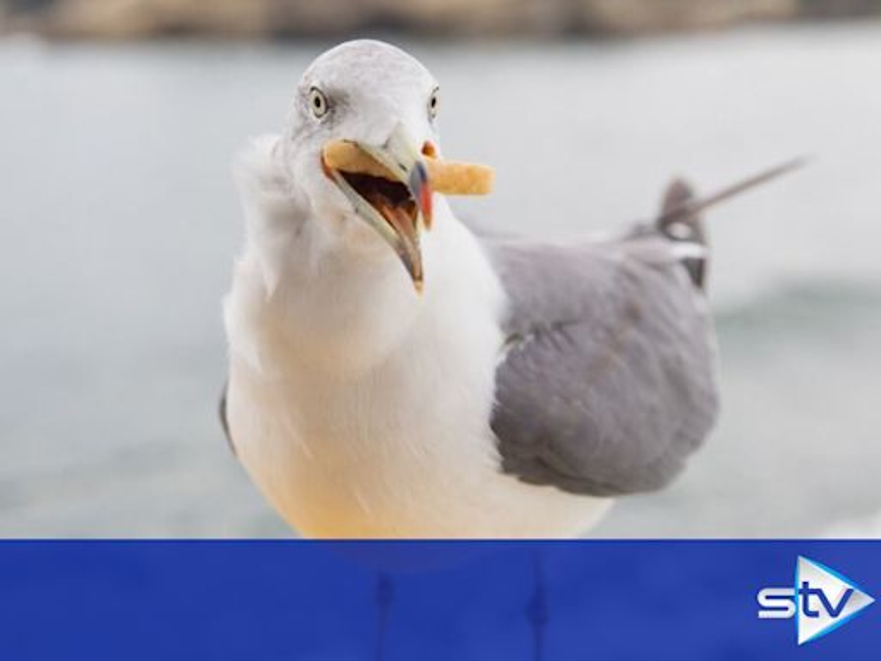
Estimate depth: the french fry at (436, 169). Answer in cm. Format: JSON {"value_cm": 78.6}
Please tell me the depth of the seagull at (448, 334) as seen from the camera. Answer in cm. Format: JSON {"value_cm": 94.5}
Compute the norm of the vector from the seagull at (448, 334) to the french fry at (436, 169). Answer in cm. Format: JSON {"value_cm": 16.8}
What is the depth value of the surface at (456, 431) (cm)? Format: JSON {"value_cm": 97.1}
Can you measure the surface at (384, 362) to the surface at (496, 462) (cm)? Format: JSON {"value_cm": 10.8}
